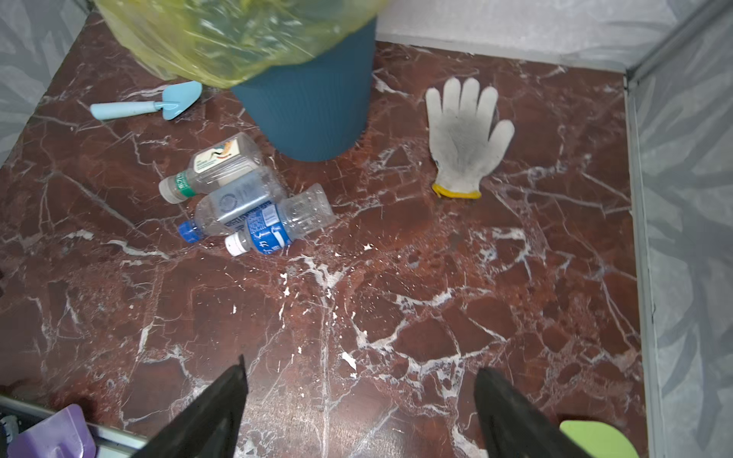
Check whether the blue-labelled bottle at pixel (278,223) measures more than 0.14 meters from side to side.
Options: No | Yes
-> No
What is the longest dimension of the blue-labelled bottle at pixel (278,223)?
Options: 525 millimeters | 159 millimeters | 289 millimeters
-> 159 millimeters
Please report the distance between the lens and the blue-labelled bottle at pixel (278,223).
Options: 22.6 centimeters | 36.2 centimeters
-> 36.2 centimeters
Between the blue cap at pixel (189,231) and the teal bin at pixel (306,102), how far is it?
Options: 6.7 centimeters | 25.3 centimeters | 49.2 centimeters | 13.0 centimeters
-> 25.3 centimeters
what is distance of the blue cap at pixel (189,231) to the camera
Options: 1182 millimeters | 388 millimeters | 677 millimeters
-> 388 millimeters
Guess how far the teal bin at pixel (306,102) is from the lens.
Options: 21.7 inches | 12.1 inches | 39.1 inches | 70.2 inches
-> 12.1 inches
